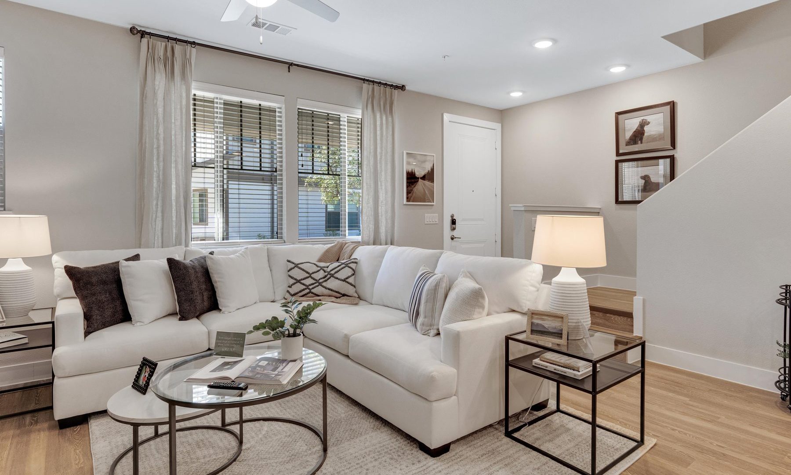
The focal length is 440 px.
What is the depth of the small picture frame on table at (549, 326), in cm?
228.7
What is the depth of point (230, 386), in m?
1.849
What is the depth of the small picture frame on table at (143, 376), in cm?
193.3
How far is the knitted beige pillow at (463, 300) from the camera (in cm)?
246.5
